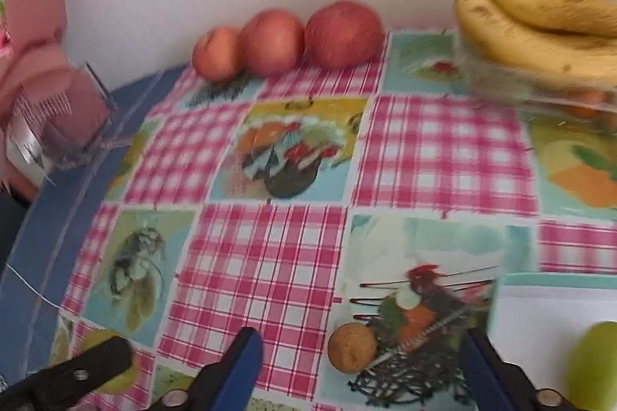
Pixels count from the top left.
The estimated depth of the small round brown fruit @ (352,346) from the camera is 15.8 cm.
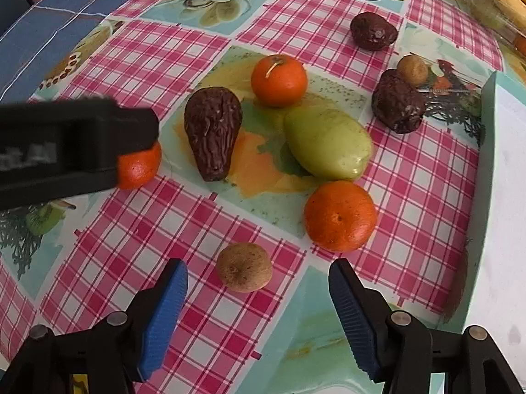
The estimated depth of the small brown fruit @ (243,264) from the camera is 12.3 cm.
